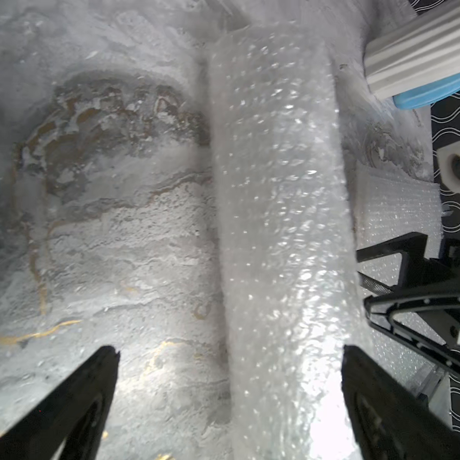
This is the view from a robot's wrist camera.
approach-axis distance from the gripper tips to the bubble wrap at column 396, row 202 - 333 mm
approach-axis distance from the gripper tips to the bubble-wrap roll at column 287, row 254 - 55 mm
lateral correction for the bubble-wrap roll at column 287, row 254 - Right
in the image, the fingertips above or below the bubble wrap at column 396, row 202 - Below
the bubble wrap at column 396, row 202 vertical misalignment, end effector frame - Down: 82 mm
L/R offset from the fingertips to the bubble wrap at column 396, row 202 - Right: 275 mm
